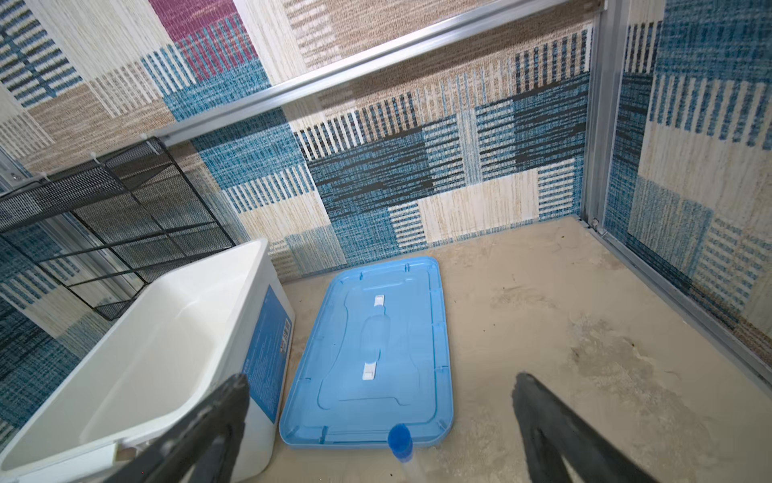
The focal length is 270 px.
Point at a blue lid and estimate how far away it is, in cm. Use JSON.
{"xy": [367, 355], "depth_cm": 44.3}
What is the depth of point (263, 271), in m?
0.476
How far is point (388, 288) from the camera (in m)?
0.556
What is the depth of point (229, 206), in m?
0.645
